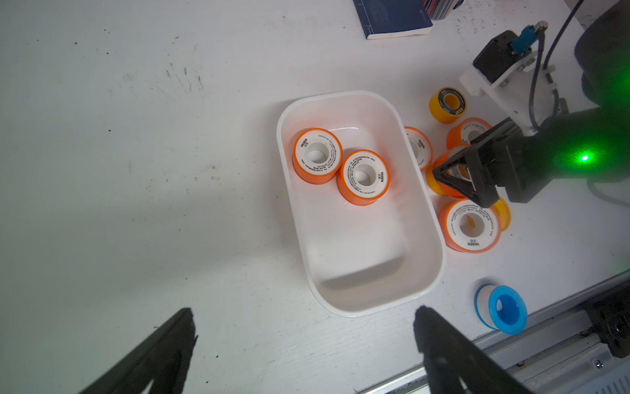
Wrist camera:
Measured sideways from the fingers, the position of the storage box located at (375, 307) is 0.06 m to the right.
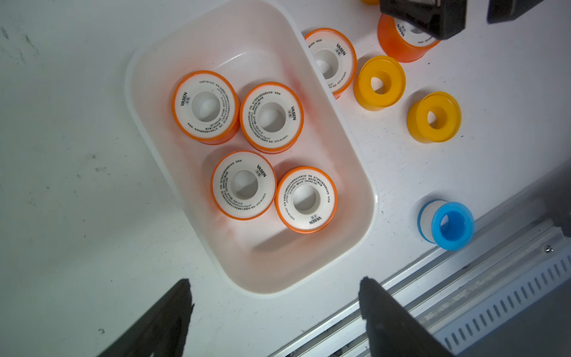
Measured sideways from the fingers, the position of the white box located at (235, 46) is 0.05 m to the left.
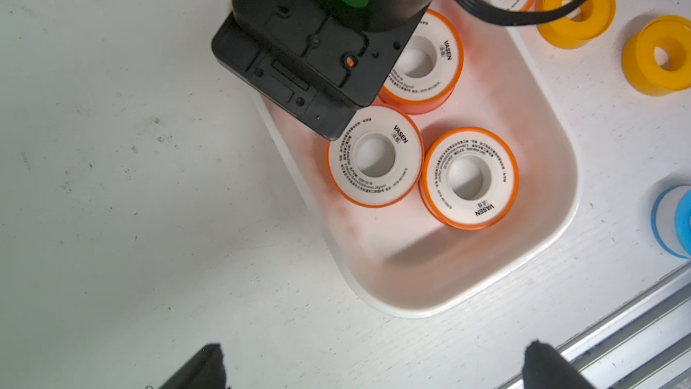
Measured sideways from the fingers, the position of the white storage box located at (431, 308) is 0.03 m to the right.
